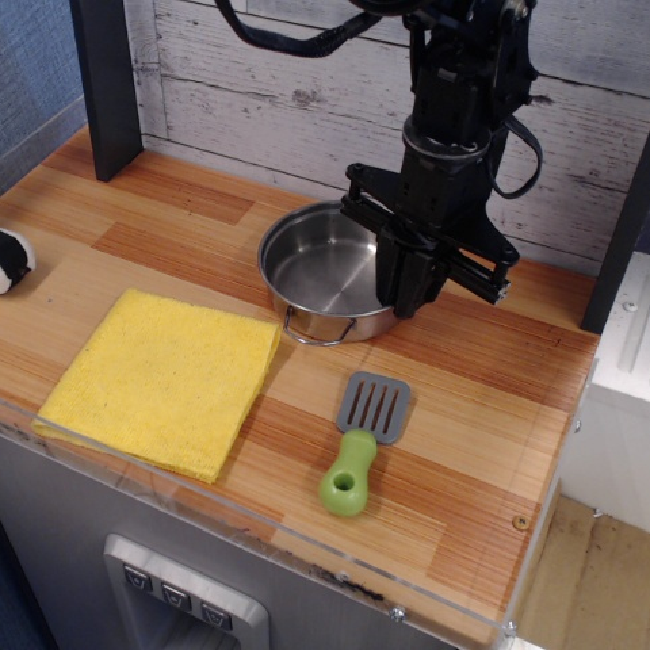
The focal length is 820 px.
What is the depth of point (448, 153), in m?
0.37
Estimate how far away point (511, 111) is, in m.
0.37
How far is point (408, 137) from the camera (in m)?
0.38
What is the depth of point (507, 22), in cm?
32.3
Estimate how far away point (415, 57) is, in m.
0.36
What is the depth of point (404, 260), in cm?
44.7
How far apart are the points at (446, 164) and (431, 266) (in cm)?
5.9
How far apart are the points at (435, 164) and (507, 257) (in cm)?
5.6
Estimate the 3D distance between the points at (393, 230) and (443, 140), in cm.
6.5
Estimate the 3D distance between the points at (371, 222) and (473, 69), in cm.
10.8
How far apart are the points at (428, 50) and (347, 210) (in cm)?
10.5
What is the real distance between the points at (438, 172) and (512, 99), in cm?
4.5
